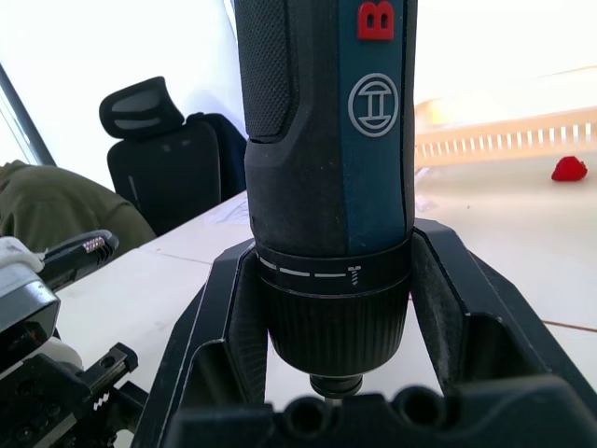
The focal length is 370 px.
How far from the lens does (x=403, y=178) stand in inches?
2.96

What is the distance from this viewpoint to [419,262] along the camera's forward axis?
8.0 cm

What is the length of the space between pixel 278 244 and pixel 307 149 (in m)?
0.02

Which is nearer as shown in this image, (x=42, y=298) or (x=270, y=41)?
(x=270, y=41)

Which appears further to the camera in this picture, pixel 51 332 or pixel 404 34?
pixel 51 332

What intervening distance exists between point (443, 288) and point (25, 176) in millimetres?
1082

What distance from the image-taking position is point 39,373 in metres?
0.15

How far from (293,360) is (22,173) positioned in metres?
1.08

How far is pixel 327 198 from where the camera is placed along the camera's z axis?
0.07 meters

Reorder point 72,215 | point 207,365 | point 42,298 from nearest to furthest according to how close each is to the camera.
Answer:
point 207,365 → point 42,298 → point 72,215

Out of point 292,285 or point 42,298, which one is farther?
point 42,298

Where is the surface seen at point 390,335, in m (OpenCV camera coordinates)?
(0.022, 0.026, 0.086)

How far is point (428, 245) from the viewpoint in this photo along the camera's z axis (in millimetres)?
76

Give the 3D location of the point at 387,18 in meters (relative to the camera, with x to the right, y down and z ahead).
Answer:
(0.016, -0.037, 0.066)

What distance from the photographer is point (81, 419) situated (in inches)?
6.24

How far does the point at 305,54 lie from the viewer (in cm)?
6.4

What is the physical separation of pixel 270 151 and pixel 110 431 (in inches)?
6.59

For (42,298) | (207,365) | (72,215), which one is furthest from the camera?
(72,215)

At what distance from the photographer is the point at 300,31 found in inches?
2.50

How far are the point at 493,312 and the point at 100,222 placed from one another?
3.333ft

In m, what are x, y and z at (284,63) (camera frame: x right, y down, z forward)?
(-0.003, -0.029, 0.066)

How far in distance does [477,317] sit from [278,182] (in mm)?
43

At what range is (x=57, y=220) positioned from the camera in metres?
0.87
